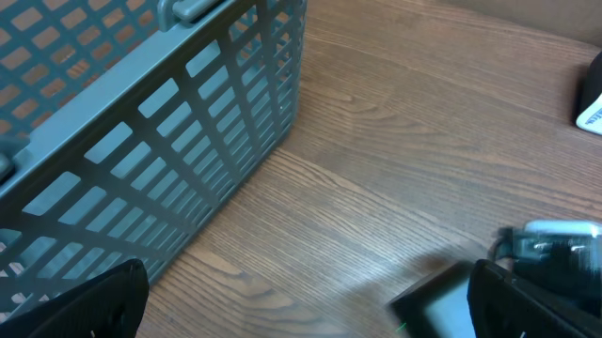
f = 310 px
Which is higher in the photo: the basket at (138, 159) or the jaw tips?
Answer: the basket at (138, 159)
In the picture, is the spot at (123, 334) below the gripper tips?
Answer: yes
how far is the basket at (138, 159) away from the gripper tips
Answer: 5.6 in
